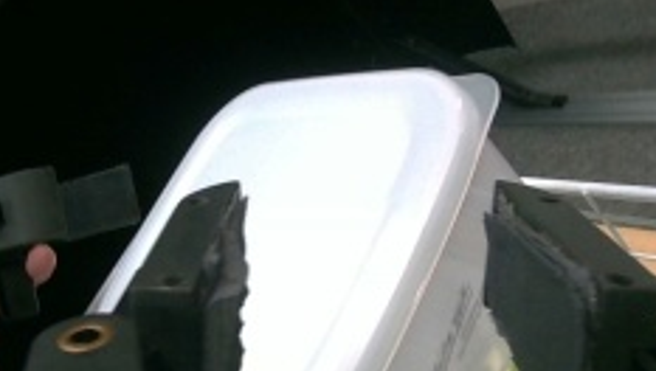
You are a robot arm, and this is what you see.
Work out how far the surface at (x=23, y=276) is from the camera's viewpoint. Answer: roughly 0.267 m
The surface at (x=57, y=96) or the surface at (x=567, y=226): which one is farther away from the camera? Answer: the surface at (x=57, y=96)
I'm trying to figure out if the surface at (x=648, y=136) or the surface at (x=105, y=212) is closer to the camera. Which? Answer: the surface at (x=105, y=212)
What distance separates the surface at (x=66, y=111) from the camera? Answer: roughly 1.117 m
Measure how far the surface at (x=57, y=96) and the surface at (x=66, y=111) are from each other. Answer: roughly 0.029 m
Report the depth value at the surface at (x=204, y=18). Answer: roughly 1.273 m
